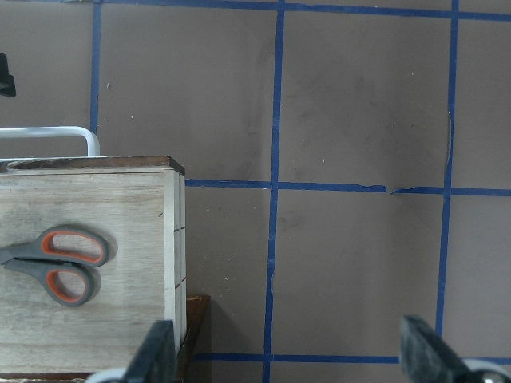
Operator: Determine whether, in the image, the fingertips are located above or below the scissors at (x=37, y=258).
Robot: below
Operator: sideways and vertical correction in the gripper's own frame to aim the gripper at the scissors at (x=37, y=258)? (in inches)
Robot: 9.2 in left, then 1.2 in down
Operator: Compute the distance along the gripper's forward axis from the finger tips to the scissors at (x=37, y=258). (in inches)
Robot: approximately 8.1 in
